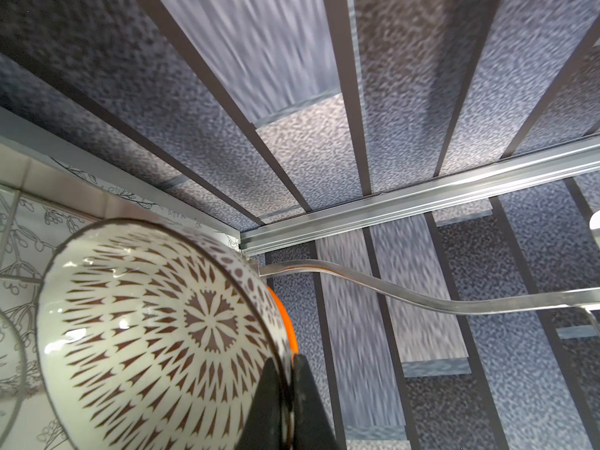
range the spot at (479, 26) to the spot at (525, 408) (mm): 370
more distant of the spot at (525, 408) / the spot at (174, 140): spot at (525, 408)
the spot at (174, 140)–the spot at (350, 19) distance (mm): 163
distance camera to the spot at (289, 201) (mm): 370
distance from the spot at (326, 143) to the spot at (323, 326) (mm): 260
the spot at (326, 143) distance from viewpoint (mm): 268
